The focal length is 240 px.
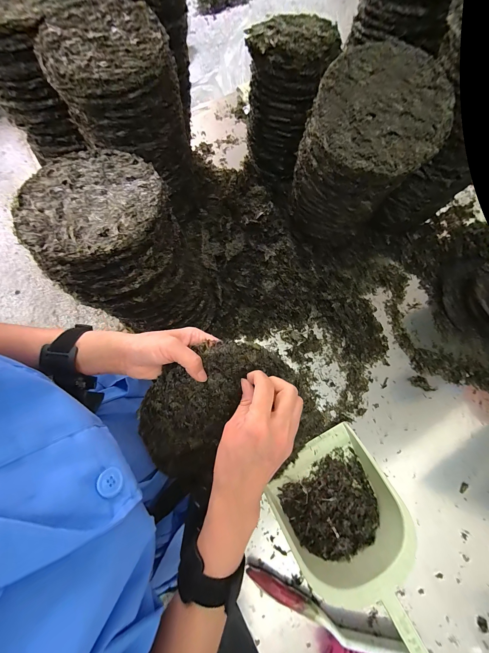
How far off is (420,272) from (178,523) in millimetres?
774

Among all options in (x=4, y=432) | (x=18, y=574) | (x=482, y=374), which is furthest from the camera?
(x=482, y=374)

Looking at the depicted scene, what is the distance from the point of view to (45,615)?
0.130 meters

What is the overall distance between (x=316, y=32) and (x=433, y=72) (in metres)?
0.317

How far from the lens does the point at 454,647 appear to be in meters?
0.436

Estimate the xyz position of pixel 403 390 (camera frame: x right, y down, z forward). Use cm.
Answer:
(37.2, 15.1, 56.6)

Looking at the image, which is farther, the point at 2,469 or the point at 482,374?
the point at 482,374

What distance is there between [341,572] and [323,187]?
2.248 ft

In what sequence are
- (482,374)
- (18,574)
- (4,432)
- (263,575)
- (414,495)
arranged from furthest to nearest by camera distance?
1. (482,374)
2. (414,495)
3. (263,575)
4. (4,432)
5. (18,574)

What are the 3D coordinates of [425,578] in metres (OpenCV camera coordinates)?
(0.347, 0.481, 0.462)

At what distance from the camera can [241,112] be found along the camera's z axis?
878 mm

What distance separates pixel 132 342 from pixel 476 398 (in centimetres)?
73.2

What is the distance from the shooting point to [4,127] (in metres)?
1.778

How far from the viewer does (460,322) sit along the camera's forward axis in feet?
1.939

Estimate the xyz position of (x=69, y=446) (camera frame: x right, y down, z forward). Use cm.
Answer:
(-13.2, 9.0, 18.2)

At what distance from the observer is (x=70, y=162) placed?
1.202ft

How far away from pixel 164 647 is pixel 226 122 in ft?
3.929

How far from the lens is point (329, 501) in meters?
0.477

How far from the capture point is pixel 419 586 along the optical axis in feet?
1.506

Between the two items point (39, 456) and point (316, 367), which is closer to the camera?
point (39, 456)

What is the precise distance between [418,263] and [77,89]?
803 mm

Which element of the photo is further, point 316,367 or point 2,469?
point 316,367

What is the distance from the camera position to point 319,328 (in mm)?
615
